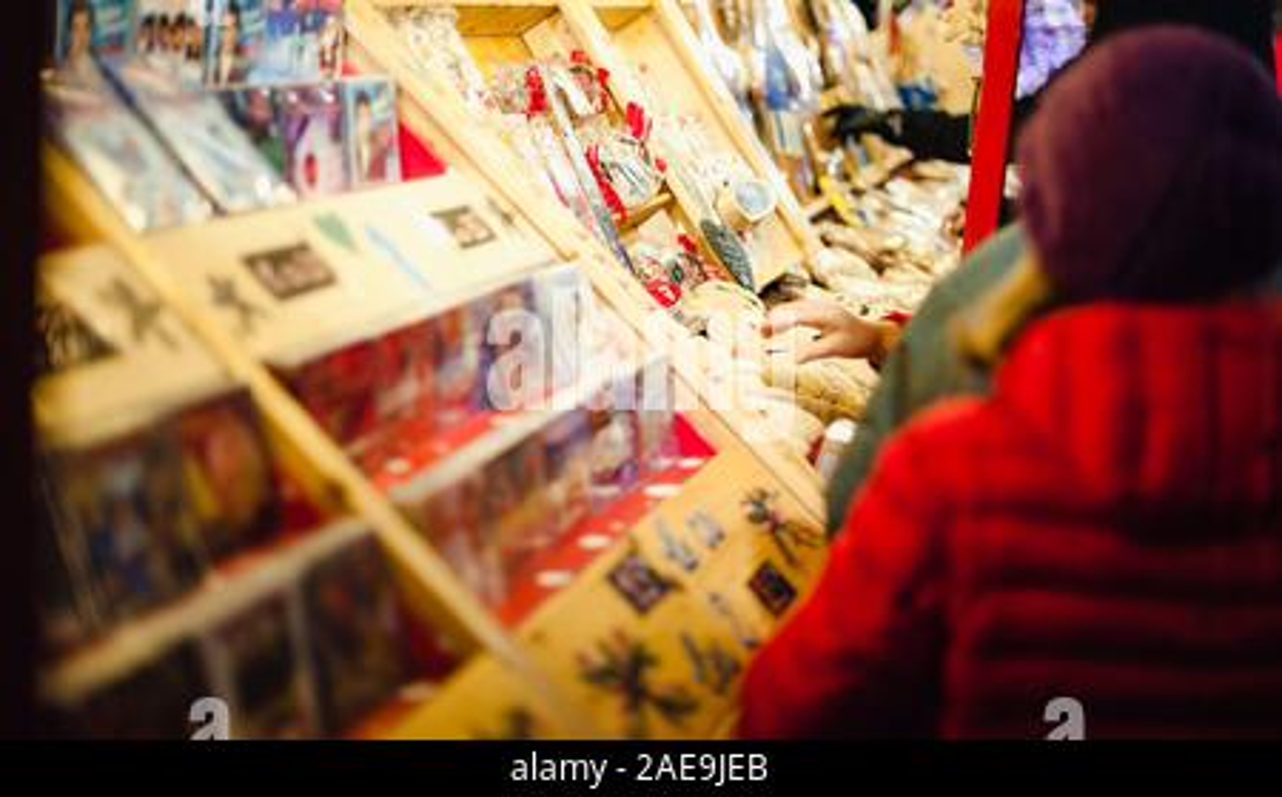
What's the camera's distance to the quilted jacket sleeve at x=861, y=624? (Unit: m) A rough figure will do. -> Seen from the camera, the quilted jacket sleeve at x=861, y=624 lies at a depth of 1.6 m.
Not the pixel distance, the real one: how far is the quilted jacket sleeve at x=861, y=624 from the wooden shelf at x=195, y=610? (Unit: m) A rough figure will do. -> Measured in 3D, the distance from the quilted jacket sleeve at x=861, y=624 to the wooden shelf at x=195, y=610 is 0.6 m.
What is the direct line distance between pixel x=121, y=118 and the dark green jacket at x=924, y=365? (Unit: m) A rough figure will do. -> Taking depth into account, pixel x=121, y=118 and the dark green jacket at x=924, y=365 are 0.9 m apart.
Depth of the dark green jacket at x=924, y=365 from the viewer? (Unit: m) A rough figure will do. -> The distance from the camera to the dark green jacket at x=924, y=365 is 1.8 m.
